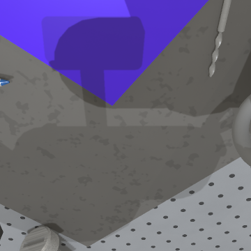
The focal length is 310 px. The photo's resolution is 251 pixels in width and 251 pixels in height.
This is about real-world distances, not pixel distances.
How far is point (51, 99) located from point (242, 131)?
134 millimetres

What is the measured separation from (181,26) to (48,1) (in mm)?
79

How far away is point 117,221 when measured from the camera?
317mm

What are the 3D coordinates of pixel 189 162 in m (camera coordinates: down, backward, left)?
(0.032, -0.261, -0.055)

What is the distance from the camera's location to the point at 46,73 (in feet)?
0.695

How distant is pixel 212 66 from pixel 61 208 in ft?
0.661

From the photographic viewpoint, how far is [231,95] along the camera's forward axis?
0.715 ft

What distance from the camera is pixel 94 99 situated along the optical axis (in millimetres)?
224

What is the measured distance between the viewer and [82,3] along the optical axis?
0.178m

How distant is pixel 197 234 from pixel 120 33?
239 mm

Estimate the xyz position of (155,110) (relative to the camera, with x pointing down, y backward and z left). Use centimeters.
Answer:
(-1.1, -22.8, -2.3)

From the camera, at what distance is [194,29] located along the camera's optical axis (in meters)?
0.189

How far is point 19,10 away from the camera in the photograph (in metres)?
0.182

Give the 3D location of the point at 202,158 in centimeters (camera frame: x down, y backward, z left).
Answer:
(2.8, -25.8, -6.5)

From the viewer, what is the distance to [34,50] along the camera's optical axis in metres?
0.198

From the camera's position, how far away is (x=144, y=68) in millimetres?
203
